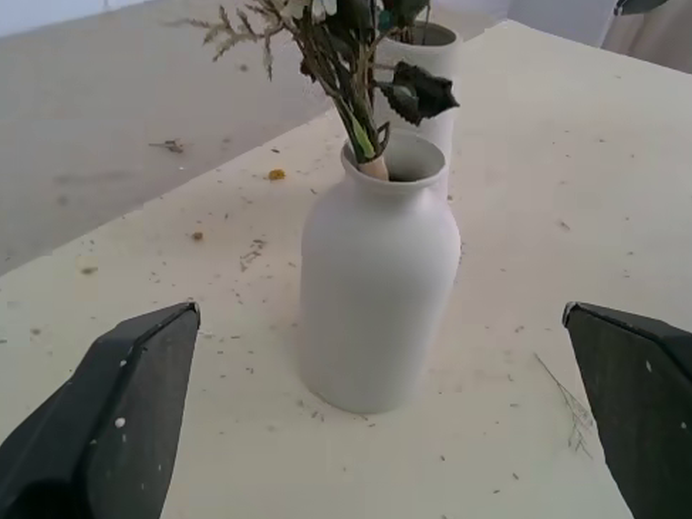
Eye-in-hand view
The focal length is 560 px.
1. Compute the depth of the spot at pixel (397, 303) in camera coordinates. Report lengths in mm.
251 millimetres
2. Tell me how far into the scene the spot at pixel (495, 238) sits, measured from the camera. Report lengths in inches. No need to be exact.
17 inches
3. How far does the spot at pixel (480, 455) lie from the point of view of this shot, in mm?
287 millimetres
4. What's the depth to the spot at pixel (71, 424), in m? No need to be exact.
0.06 metres
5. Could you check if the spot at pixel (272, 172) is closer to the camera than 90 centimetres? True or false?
true
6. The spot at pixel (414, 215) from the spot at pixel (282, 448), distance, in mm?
135 millimetres
